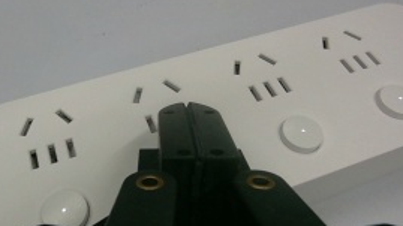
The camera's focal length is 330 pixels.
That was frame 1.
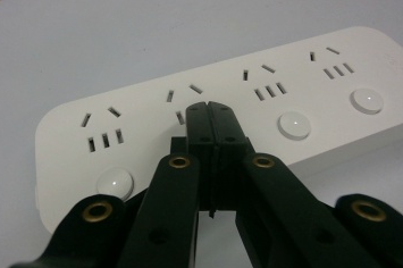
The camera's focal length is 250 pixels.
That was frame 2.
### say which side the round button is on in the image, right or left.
Right.

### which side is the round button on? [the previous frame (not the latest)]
Right.

